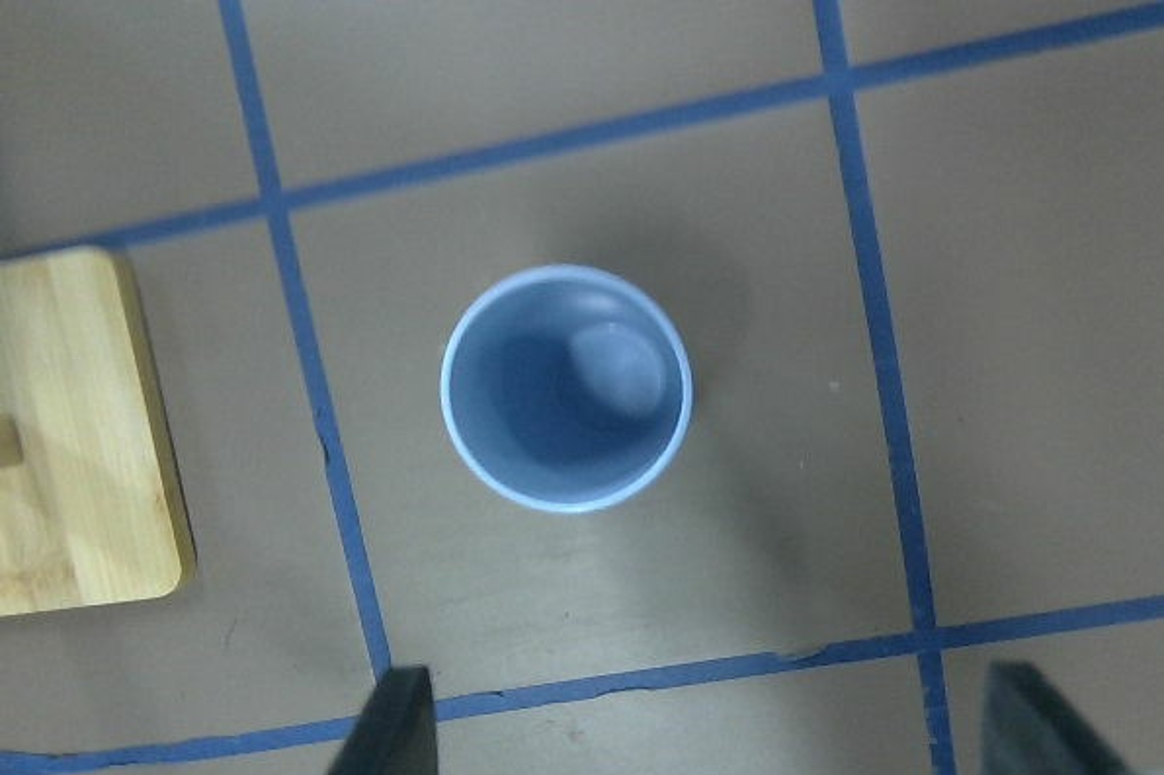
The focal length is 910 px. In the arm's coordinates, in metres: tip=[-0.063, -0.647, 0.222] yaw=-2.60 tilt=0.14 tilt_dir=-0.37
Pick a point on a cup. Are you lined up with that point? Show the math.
Cup: at (567, 366)
Going straight down, the gripper lands at: (726, 502)
Offset right in the picture ≈ -0.067 m
Offset up in the picture ≈ 0.059 m
Picture right, in the arm's axes = (cos(yaw), sin(yaw)) = (cos(-2.60), sin(-2.60)) = (-0.857, -0.516)
Picture up, in the arm's axes = (-sin(yaw), cos(yaw)) = (0.516, -0.857)
Move = offset right × picture right + offset up × picture up = -0.067 × (-0.857, -0.516) + 0.059 × (0.516, -0.857) = (0.088, -0.016) m
Goal = tip + move = (-0.063, -0.647) + (0.088, -0.016) = (0.025, -0.663) m
Length of the move = √(0.088² + (-0.016)²) = 0.089 m
Lined up (within 0.02 m)? 0.089 ≥ 0.02, so no
